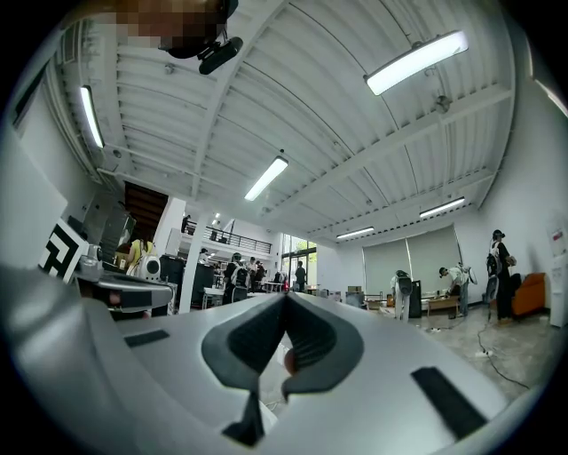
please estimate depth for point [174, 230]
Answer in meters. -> 3.36
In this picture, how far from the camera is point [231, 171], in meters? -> 2.26
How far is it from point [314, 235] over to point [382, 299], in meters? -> 3.39
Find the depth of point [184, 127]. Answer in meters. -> 1.36
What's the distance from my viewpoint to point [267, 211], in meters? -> 2.84
